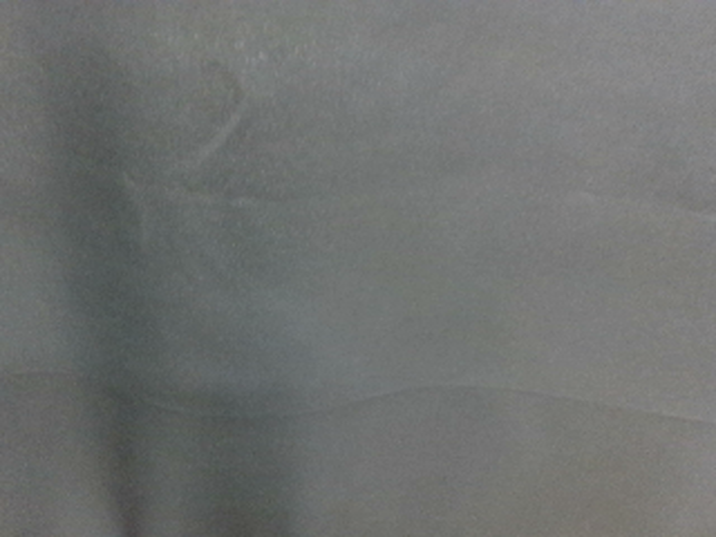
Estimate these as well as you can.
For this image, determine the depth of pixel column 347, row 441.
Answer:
38.2 centimetres
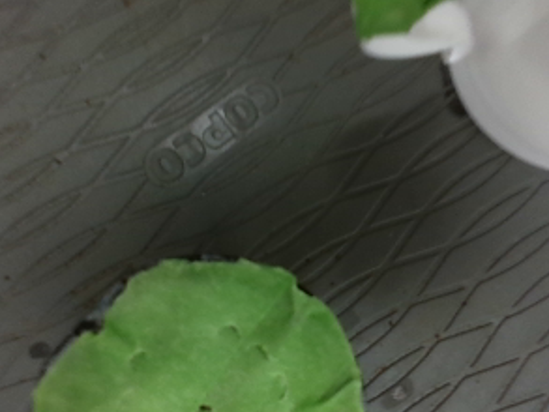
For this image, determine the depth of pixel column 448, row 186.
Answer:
13.7 centimetres
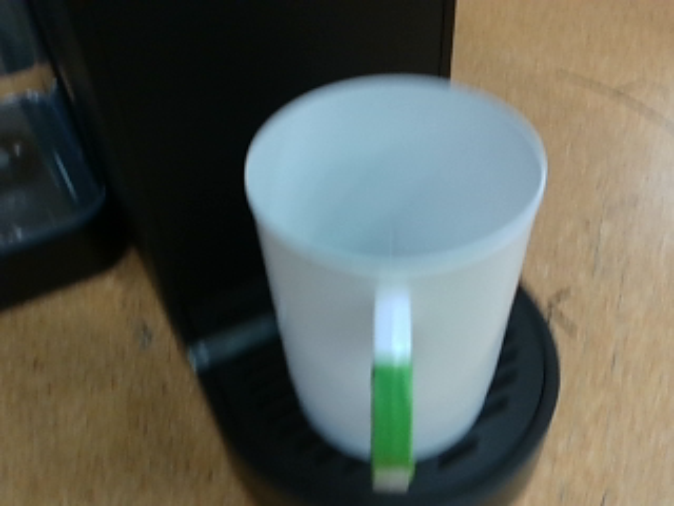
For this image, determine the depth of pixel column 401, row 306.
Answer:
13.3 centimetres
